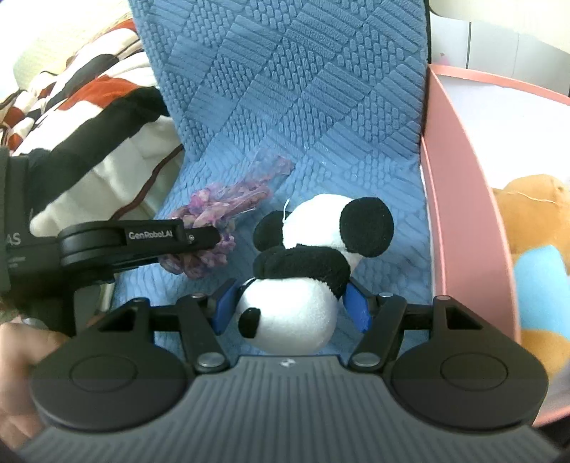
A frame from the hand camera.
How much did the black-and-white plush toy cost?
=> The photo can't show what the plush toy cost, so I can't tell.
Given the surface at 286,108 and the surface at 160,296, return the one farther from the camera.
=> The surface at 286,108, it's more distant.
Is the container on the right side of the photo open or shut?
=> It is open, with its contents visible inside.
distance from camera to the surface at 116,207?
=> It's 12.1 inches away.
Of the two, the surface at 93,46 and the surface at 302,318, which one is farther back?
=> Looks like the surface at 93,46.
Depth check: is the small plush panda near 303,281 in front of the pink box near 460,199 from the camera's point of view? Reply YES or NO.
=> YES
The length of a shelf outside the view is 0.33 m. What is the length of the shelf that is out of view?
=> The shelf is 0.33 m long.
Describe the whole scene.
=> A black two-jawed gripper is positioned around a black-and-white plush toy above a blue quilted cover. A crinkled purple item lies behind it, and striped fabric is bunched at the upper left. On the right is a pink-sided container with an orange and light blue plush item inside, and part of a hand is visible at the left edge.
